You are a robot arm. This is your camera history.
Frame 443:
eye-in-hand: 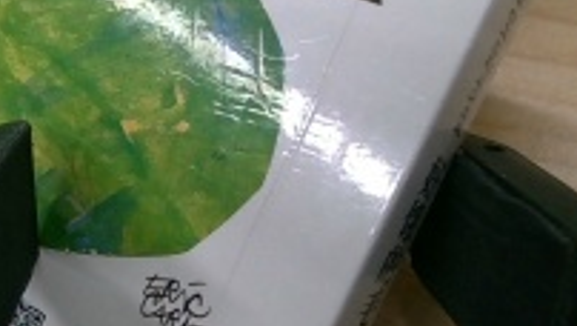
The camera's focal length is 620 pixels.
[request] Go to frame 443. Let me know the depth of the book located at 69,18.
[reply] 0.090 m.
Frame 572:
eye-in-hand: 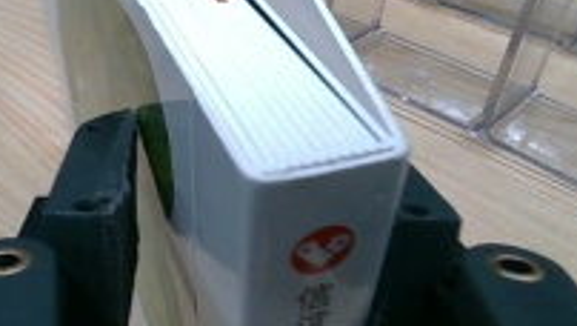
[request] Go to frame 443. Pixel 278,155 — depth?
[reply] 0.082 m.
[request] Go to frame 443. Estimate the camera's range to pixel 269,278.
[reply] 0.081 m.
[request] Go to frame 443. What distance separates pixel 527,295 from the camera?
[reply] 0.074 m.
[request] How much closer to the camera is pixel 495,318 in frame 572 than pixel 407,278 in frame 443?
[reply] 0.049 m.
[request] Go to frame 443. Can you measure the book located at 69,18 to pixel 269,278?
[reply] 0.048 m.
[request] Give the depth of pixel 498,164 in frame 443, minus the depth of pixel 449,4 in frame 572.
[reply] -0.281 m.
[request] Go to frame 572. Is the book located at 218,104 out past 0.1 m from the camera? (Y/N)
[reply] N.
